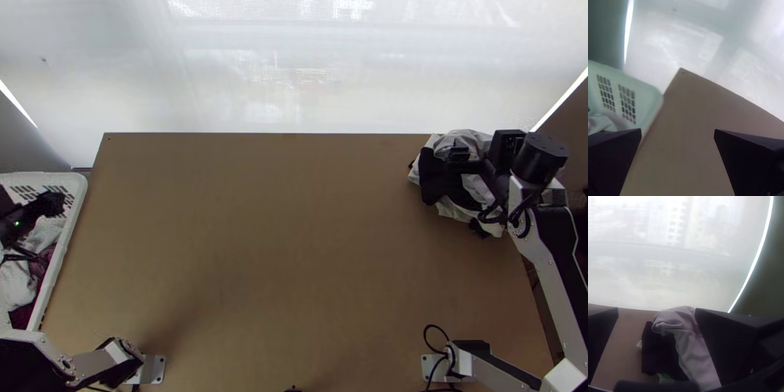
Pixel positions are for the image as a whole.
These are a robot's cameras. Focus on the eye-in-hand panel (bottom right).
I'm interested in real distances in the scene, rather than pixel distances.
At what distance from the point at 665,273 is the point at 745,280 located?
0.470 metres

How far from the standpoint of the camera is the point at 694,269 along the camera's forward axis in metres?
0.587

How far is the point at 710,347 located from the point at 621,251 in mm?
532

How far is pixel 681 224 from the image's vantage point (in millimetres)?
443

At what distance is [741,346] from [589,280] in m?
0.713

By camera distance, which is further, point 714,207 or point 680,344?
point 714,207

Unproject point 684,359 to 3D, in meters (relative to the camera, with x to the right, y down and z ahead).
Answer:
(0.004, 0.138, 0.239)

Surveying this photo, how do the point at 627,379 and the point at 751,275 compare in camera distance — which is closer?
the point at 627,379

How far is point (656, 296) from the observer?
650 millimetres

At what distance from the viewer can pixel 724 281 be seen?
66.7 cm

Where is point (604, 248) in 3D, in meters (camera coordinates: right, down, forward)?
(-0.353, -0.201, 0.438)

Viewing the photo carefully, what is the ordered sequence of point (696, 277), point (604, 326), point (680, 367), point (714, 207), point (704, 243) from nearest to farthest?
point (604, 326), point (680, 367), point (714, 207), point (704, 243), point (696, 277)

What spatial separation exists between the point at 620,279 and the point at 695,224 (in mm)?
438

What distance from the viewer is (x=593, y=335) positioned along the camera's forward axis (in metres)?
0.057

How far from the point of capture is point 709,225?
46.2cm

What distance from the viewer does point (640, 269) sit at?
0.538m

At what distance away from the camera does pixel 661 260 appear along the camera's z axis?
0.529m
